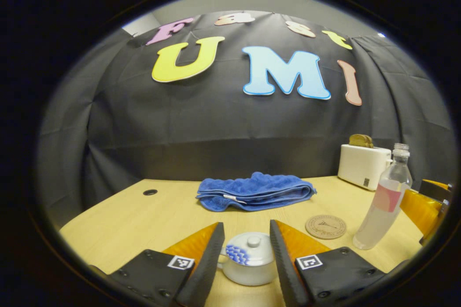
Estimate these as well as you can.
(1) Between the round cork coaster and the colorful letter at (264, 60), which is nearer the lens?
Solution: The round cork coaster
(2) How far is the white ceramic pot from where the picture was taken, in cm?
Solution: 9.8 cm
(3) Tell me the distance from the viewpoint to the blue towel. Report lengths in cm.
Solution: 37.4 cm
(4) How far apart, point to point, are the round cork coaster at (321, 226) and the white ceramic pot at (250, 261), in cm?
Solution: 21.1 cm
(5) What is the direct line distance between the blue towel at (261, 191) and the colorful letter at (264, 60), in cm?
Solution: 58.6 cm
